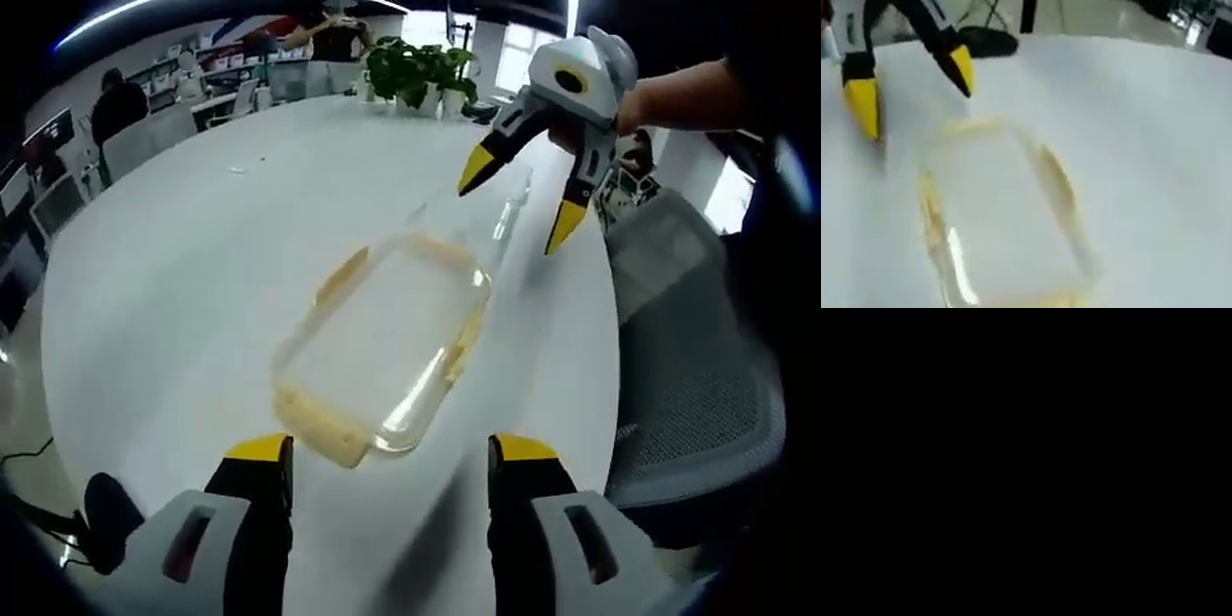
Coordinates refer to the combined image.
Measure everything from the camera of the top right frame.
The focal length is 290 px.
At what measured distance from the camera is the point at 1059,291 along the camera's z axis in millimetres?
190

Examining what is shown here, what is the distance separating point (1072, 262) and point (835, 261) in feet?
0.581

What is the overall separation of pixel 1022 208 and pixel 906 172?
10.5 centimetres

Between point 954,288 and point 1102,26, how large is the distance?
10.469 ft

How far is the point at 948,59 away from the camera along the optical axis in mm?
259

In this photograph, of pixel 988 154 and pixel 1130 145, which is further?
pixel 1130 145

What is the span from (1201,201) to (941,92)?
0.318 metres

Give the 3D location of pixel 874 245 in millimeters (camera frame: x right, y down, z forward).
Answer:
(-110, 67, 188)

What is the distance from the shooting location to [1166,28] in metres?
3.462

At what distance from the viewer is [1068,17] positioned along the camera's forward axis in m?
2.869

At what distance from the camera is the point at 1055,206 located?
9.50 inches

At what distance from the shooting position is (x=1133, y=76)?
450mm

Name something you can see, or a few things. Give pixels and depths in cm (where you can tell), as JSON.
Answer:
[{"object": "clear rectangular plastic food container", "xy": [1000, 231]}, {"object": "round white counter", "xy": [1201, 204], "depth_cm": 27.6}]

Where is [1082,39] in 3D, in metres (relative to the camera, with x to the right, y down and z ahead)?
(0.109, -0.215, 0.522)

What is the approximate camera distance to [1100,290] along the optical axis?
0.639ft

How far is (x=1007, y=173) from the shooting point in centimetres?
25.8

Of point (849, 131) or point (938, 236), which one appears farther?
point (849, 131)

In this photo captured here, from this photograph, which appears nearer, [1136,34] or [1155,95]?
[1155,95]
